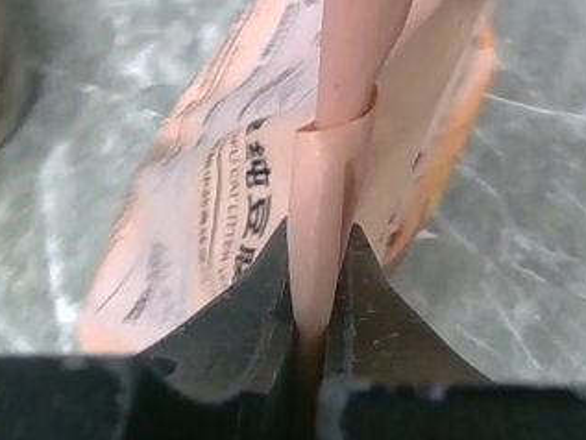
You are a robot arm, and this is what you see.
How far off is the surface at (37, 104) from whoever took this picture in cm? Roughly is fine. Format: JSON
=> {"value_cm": 41}
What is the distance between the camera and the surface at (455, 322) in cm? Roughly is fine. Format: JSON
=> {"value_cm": 36}
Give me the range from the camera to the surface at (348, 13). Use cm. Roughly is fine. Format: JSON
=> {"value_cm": 8}
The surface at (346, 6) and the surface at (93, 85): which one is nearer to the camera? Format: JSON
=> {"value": "surface at (346, 6)"}
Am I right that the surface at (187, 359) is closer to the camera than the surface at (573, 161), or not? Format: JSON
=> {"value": true}
